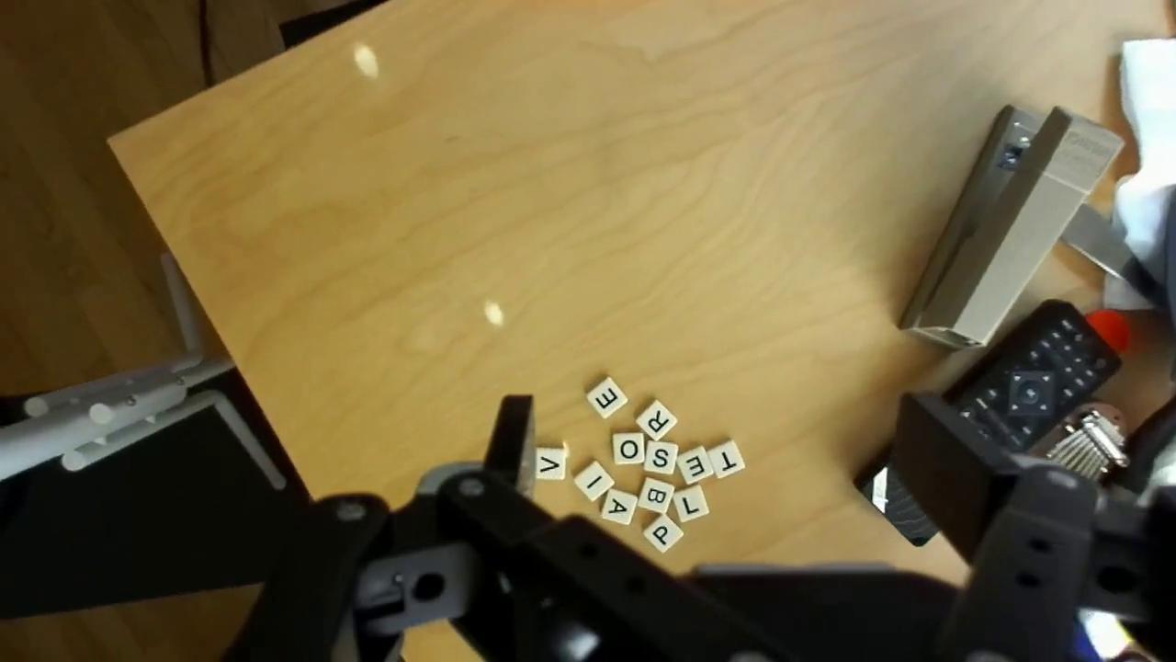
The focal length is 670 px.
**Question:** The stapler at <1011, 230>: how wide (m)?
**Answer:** 0.058 meters

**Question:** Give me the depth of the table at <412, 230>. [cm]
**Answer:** 39.0 centimeters

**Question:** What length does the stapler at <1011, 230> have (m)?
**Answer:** 0.135 meters

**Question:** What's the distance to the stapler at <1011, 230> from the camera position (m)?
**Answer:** 0.346 meters

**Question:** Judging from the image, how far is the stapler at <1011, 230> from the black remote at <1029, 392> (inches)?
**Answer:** 3.9 inches

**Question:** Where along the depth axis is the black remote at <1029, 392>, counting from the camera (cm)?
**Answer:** 38.4 centimeters

